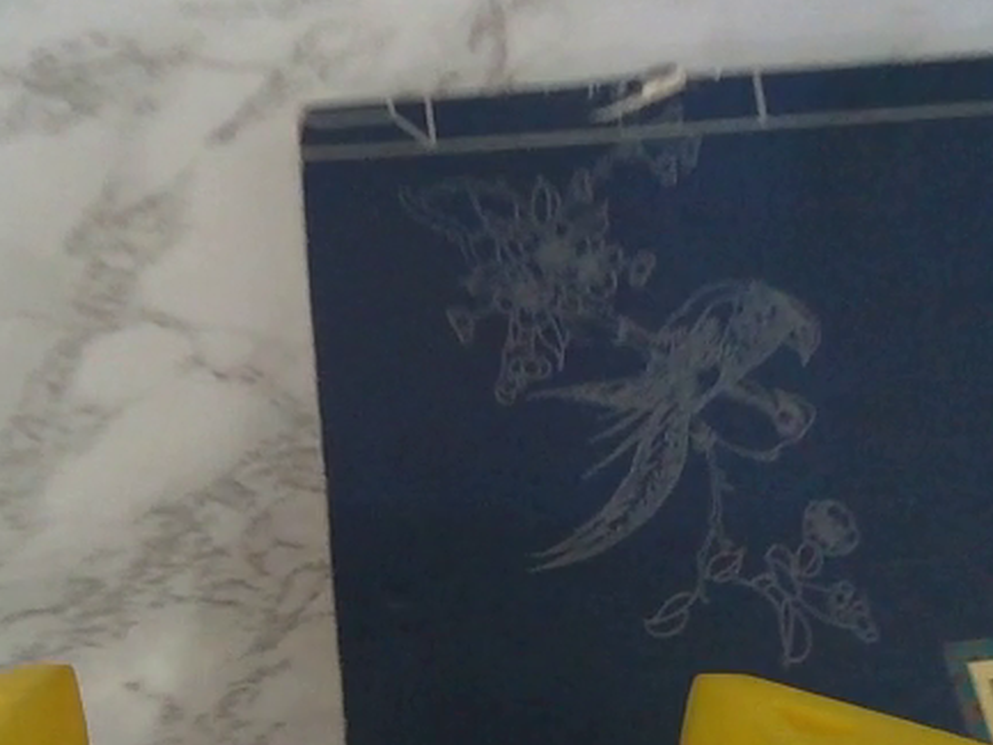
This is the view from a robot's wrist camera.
Suppose the lens faces south horizontally: is the navy book located at (718, 372) more to the east or west of the image centre? Answer in JSON.
=> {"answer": "west"}
Would cropping away the left half of this picture keep the navy book located at (718, 372) in view? Answer in JSON.
=> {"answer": "yes"}
